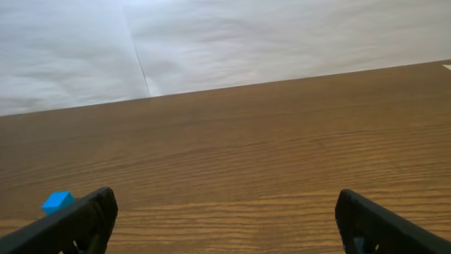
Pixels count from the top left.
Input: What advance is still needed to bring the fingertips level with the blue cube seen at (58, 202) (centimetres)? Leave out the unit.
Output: 15.4
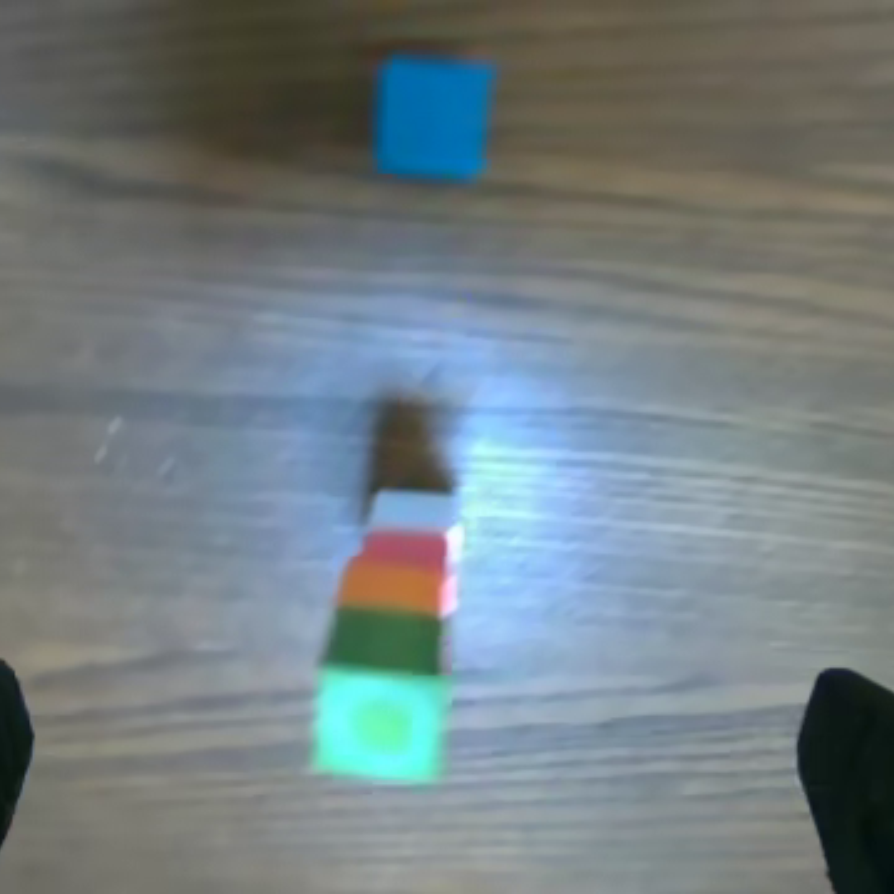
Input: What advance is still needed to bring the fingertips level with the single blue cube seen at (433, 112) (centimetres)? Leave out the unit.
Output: 14.3
